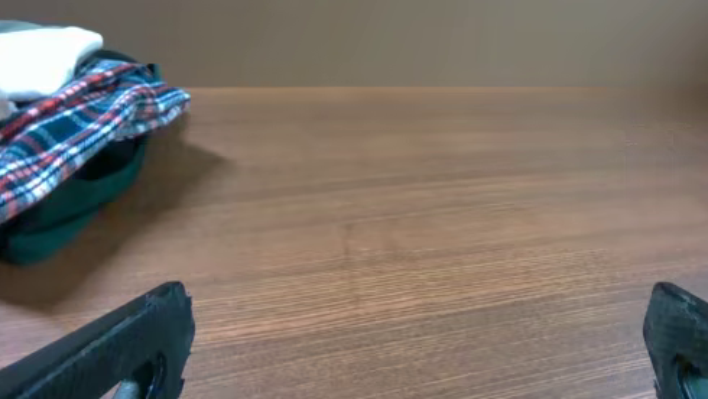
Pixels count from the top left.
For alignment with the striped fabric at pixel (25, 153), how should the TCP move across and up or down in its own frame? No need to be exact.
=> 0.25 meters to the left, 0.06 meters down
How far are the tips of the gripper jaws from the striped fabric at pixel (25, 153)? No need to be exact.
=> 0.32 meters
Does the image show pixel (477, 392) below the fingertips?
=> yes
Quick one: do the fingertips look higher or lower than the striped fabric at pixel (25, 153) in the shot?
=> lower
